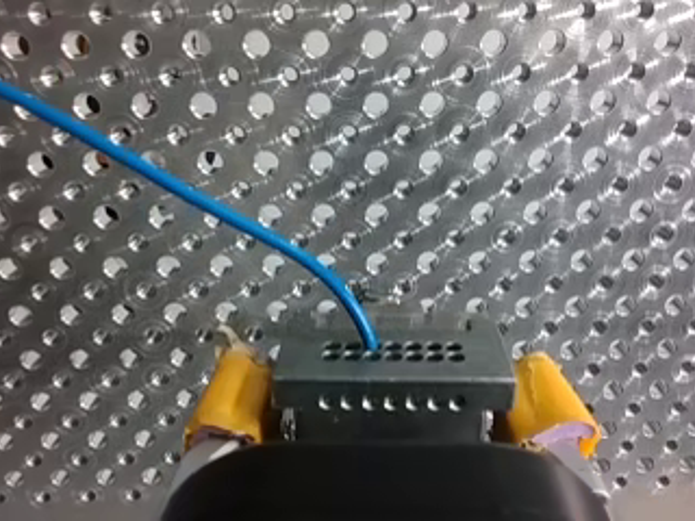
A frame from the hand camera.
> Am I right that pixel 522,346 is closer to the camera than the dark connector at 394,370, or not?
no
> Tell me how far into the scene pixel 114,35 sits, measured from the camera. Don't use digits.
two hundred twenty-four millimetres
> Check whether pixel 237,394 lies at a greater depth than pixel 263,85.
no
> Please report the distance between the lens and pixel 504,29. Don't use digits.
two hundred twenty-one millimetres
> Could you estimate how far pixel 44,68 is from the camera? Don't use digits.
two hundred twenty-nine millimetres
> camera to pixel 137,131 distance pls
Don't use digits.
two hundred thirty-five millimetres
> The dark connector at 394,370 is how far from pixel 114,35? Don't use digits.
one hundred sixty-two millimetres
